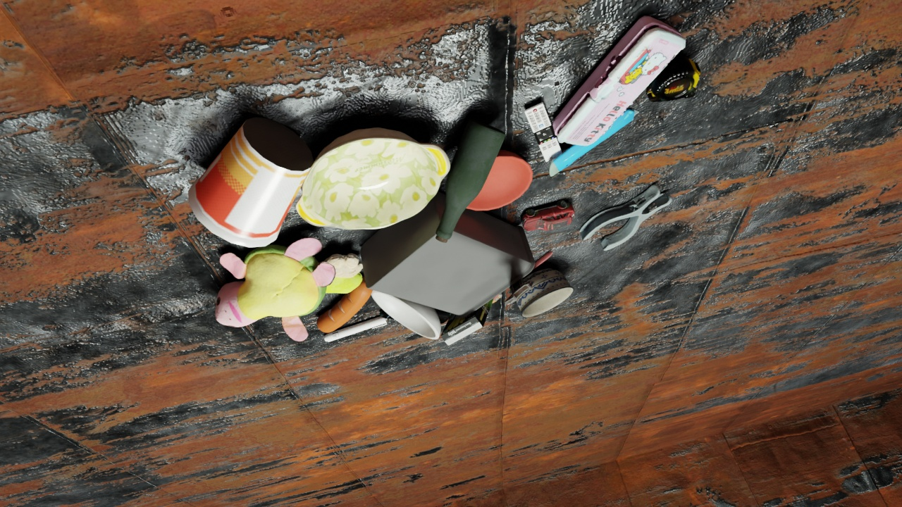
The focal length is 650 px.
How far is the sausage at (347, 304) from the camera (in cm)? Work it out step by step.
Edge pixels: (320, 330), (369, 289)
Real size parallel to the image plane: about 11.8 cm
Size in the image = sqrt((369 - 320)^2 + (330 - 289)^2) = 64 px
Depth = focal length * real size / size in the image = 650 * 11.8 / 64 = 119.8 cm
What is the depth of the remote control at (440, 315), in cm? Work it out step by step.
Edge pixels: (379, 312), (451, 319)
Real size parallel to the image plane: about 14.5 cm
Size in the image = sqrt((451 - 379)^2 + (319 - 312)^2) = 72 px
Depth = focal length * real size / size in the image = 650 * 14.5 / 72 = 130.9 cm
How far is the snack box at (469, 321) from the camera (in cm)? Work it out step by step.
Edge pixels: (445, 343), (500, 295)
Real size parallel to the image plane: about 13.8 cm
Size in the image = sqrt((500 - 445)^2 + (343 - 295)^2) = 73 px
Depth = focal length * real size / size in the image = 650 * 13.8 / 73 = 122.9 cm
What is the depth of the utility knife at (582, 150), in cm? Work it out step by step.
Edge pixels: (549, 170), (636, 111)
Real size parallel to the image plane: about 15.8 cm
Size in the image = sqrt((636 - 549)^2 + (170 - 111)^2) = 105 px
Depth = focal length * real size / size in the image = 650 * 15.8 / 105 = 97.8 cm
